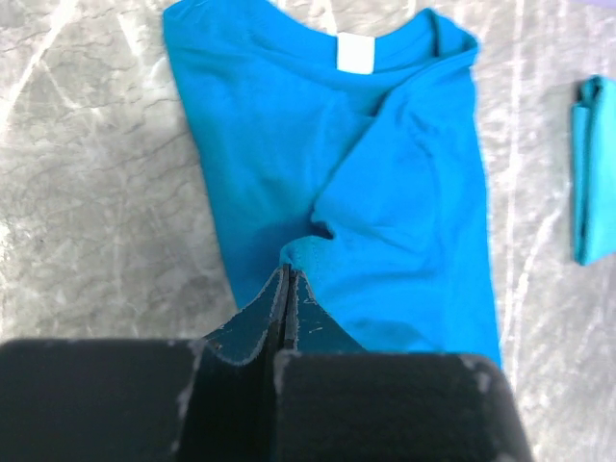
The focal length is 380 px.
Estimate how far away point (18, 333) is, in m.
0.144
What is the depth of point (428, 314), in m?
0.260
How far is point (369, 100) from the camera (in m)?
0.226
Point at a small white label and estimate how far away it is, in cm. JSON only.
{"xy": [356, 48], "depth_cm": 22.4}
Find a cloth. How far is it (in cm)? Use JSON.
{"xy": [345, 177], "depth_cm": 21.7}
